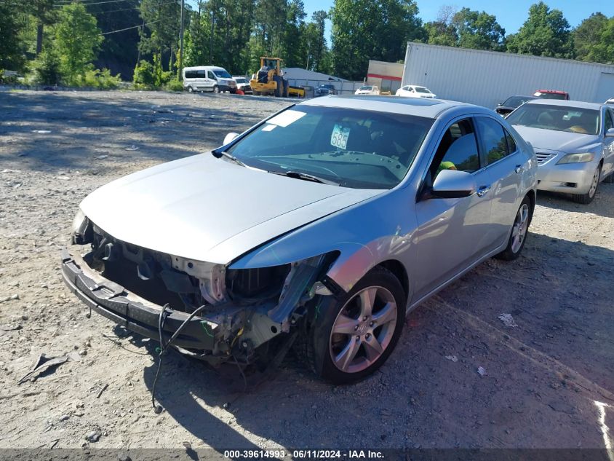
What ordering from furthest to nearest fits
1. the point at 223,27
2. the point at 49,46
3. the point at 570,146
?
the point at 223,27, the point at 49,46, the point at 570,146

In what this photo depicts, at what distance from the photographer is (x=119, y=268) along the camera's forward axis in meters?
3.05

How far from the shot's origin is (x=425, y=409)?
9.88 feet

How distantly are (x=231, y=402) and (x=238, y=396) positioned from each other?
0.06 m

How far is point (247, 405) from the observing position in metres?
2.93

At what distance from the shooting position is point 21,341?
337 centimetres

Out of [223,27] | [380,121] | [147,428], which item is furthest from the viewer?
[223,27]

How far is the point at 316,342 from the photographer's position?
2.82 m

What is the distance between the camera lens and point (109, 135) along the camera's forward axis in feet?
37.6

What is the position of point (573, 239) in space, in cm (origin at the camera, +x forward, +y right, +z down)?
(649, 334, 12)

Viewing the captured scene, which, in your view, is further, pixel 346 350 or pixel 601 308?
pixel 601 308

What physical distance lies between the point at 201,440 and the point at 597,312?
3.58 metres

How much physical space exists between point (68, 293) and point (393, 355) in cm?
252

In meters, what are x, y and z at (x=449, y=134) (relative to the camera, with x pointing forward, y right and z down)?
(3.95, 1.09, -0.73)

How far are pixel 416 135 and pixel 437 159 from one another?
241 millimetres

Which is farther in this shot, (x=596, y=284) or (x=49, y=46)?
(x=49, y=46)

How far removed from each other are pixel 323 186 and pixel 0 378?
7.37 feet

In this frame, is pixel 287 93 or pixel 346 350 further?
pixel 287 93

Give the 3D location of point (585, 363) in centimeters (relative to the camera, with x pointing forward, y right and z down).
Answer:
(365, 197, 93)

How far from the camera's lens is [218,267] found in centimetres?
257

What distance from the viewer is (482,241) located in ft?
14.6

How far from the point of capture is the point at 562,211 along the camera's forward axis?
796 cm

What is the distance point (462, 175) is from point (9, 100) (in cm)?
1761
